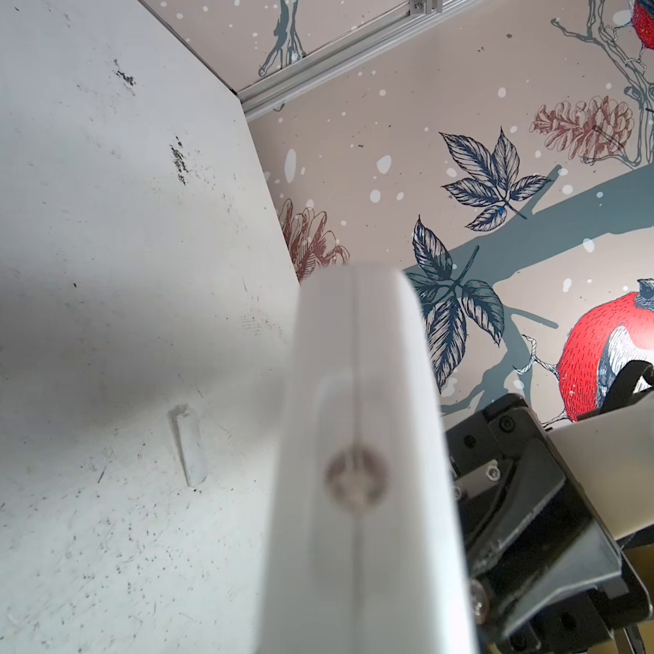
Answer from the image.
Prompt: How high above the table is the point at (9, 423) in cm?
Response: 0.0

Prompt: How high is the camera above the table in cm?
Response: 24.7

